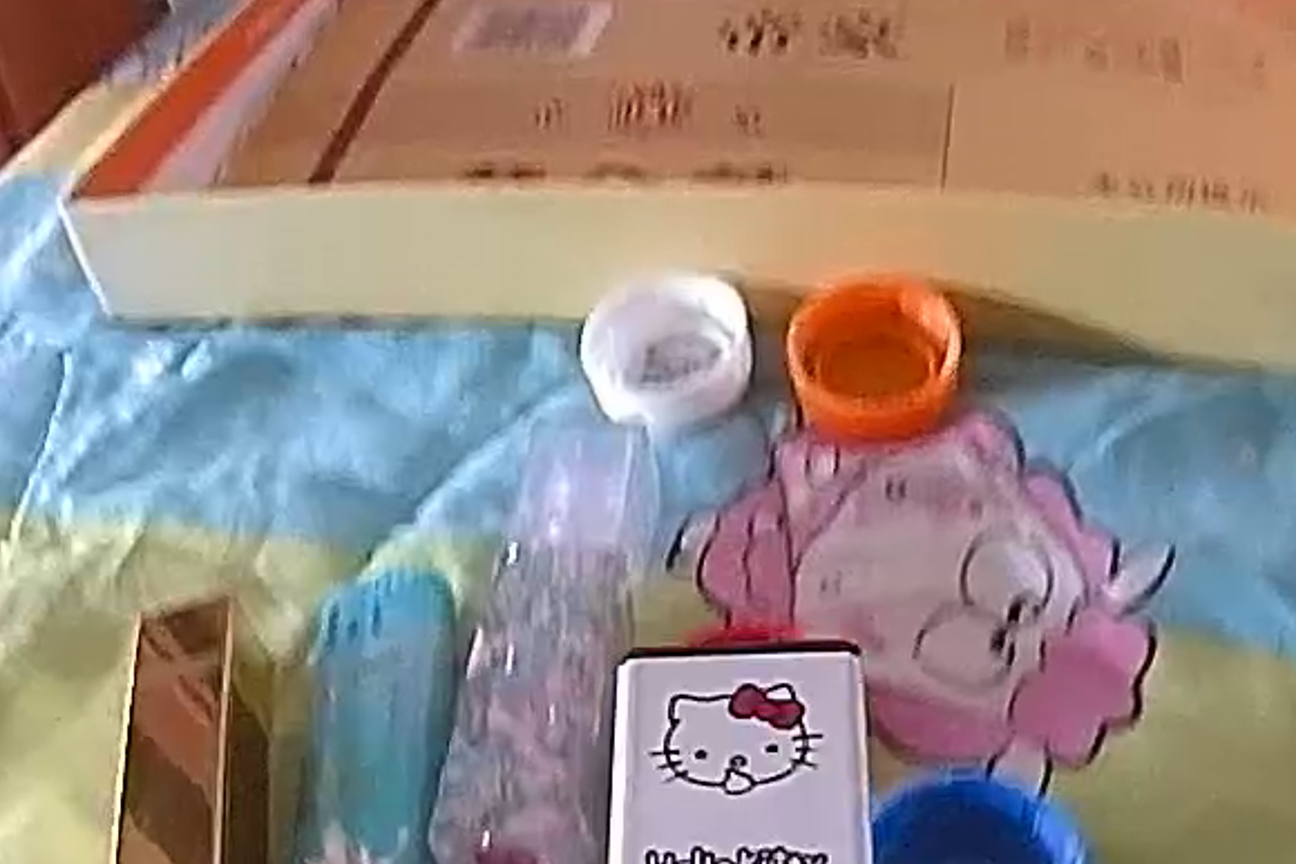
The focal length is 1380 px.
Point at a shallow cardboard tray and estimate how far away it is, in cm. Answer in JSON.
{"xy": [769, 251], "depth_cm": 25.0}
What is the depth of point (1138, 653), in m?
0.209
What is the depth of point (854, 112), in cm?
31.0
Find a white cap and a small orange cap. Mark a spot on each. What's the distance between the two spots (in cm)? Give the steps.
White cap: at (671, 349), depth ≈ 25.9 cm
Small orange cap: at (877, 353), depth ≈ 25.1 cm
Difference across the image ≈ 3.9 cm
Depth difference = 25.9 − 25.1 = 0.8 cm
Straight-line distance = √(difference across the image² + depth difference²) = √(3.9² + 0.8²) = 4.0 cm
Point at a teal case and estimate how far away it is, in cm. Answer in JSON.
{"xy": [369, 820], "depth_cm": 18.9}
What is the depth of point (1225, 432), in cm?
23.8
